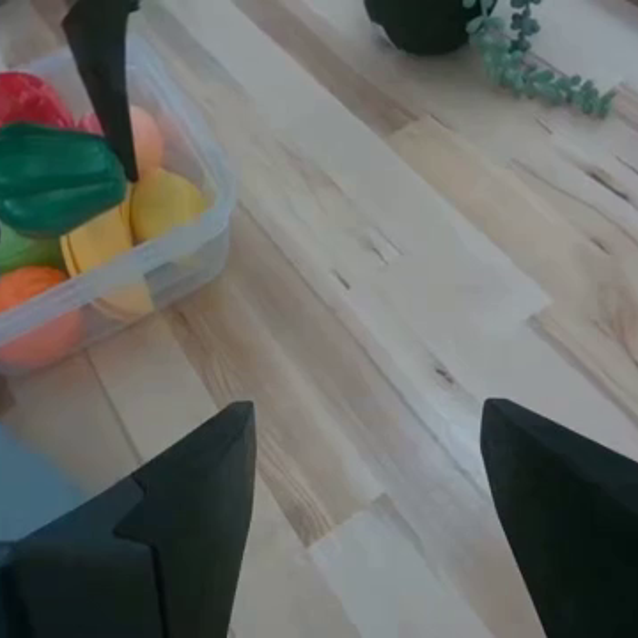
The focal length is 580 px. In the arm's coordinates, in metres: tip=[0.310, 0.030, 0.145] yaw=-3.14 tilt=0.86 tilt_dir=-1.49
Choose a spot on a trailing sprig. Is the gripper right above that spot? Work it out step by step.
Trailing sprig: at (500, 43)
Where the gripper would land: (374, 541)
Error right in the picture ≈ 0.094 m
Error up in the picture ≈ 0.299 m
Picture right, in the arm's axes = (cos(yaw), sin(yaw)) = (cos(-3.14), sin(-3.14)) = (-1.000, -0.002)
Picture up, in the arm's axes = (-sin(yaw), cos(yaw)) = (0.002, -1.000)
Move = error right × picture right + error up × picture up = 0.094 × (-1.000, -0.002) + 0.299 × (0.002, -1.000) = (-0.093, -0.299) m
Target = tip + move = (0.310, 0.030) + (-0.093, -0.299) = (0.217, -0.269) m
Length of the move = √((-0.093)² + (-0.299)²) = 0.313 m
Lined up (within 0.02 m)? 0.313 ≥ 0.02, so no
